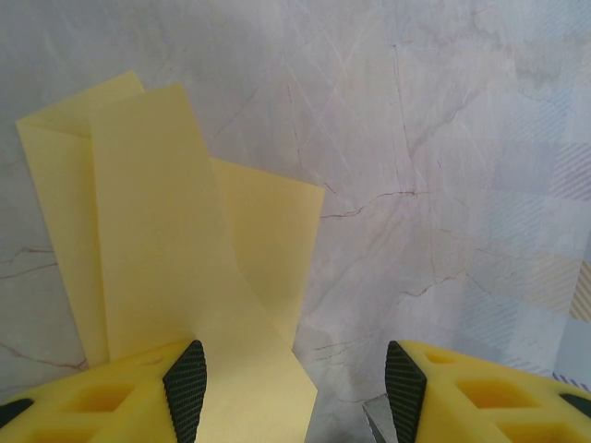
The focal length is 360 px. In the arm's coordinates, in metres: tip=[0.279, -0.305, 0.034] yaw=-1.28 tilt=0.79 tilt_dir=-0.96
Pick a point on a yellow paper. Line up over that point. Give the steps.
Yellow paper: at (173, 281)
Where the gripper would land: (251, 334)
Offset right in the image: about -0.022 m
Offset up in the image: about 0.023 m
Image right, in the arm's axes = (cos(yaw), sin(yaw)) = (cos(-1.28), sin(-1.28)) = (0.287, -0.958)
Image up, in the arm's axes = (-sin(yaw), cos(yaw)) = (0.958, 0.287)
Move = offset right * image right + offset up * image up = -0.022 * (0.287, -0.958) + 0.023 * (0.958, 0.287) = (0.016, 0.028) m
Target = tip + move = (0.279, -0.305) + (0.016, 0.028) = (0.295, -0.277) m
Length of the move = sqrt(0.016^2 + 0.028^2) = 0.032 m
Lined up to begin with (within 0.02 m)? 0.032 >= 0.02, so no
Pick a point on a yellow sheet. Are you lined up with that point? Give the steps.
Yellow sheet: at (271, 209)
Where the gripper would land: (251, 334)
Offset right in the image: about 0.008 m
Offset up in the image: about 0.036 m
Image right, in the arm's axes = (cos(yaw), sin(yaw)) = (cos(-1.28), sin(-1.28)) = (0.287, -0.958)
Image up, in the arm's axes = (-sin(yaw), cos(yaw)) = (0.958, 0.287)
Move = offset right * image right + offset up * image up = 0.008 * (0.287, -0.958) + 0.036 * (0.958, 0.287) = (0.037, 0.003) m
Target = tip + move = (0.279, -0.305) + (0.037, 0.003) = (0.316, -0.302) m
Length of the move = sqrt(0.037^2 + 0.003^2) = 0.037 m
Lined up (within 0.02 m)? 0.037 >= 0.02, so no
